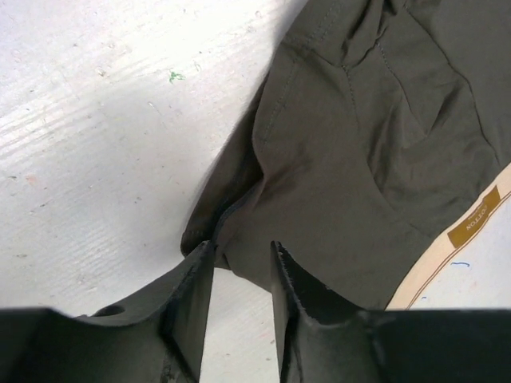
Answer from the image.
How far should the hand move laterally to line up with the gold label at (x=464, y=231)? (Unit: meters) Right 0.182 m
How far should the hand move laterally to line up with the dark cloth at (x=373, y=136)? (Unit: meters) Right 0.082 m
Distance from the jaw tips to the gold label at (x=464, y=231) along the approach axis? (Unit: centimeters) 6.9 cm
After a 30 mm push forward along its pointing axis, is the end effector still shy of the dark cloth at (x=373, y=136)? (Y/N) Y
